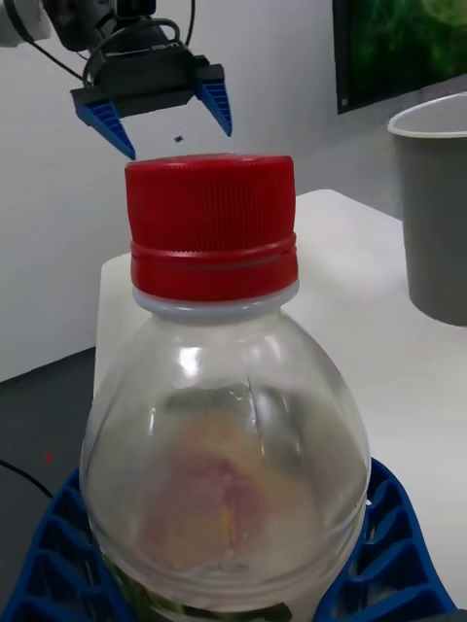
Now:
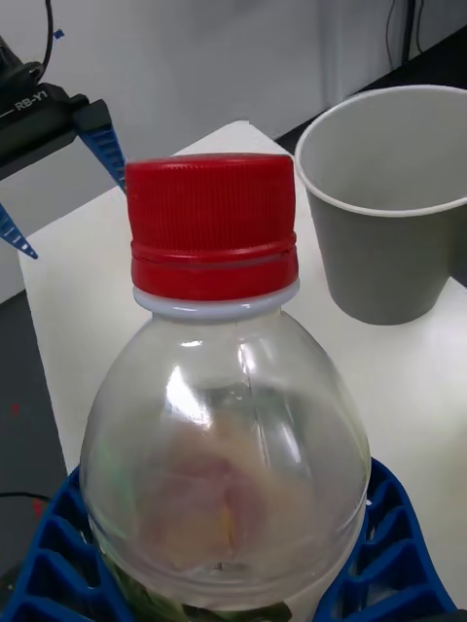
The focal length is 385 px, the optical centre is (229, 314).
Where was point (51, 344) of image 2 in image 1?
[110, 328]
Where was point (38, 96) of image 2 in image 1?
[171, 45]
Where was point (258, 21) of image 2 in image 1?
[344, 150]
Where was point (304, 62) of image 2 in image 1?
[382, 188]
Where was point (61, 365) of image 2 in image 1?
[115, 344]
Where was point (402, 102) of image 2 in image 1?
out of view
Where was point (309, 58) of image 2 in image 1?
[388, 185]
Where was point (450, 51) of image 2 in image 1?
out of view
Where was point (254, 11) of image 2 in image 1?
[341, 142]
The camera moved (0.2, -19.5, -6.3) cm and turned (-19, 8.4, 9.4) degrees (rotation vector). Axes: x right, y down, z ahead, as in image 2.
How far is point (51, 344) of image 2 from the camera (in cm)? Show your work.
Same point in image 1: (110, 328)
Lens distortion: small
With the camera's turn undone = (110, 328) rotated by (19, -8.4, -9.4) degrees = (32, 221)
Disparity in y = 221 - 344 = -123 px
Pixels from centre = 221 - 314 = -93 px
Depth = (focal length × move down - pixels from centre × move ahead) / disparity = (385 × (-19.5) - (-93) × (-6.3)) / (-123) = (-7507.5 - 585.9) / (-123) = -8093.4 / (-123) = 65.8 cm
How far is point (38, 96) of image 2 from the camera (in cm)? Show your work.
Same point in image 1: (171, 45)
Lens distortion: too large to triangulate
Depth ≈ 33.9 cm
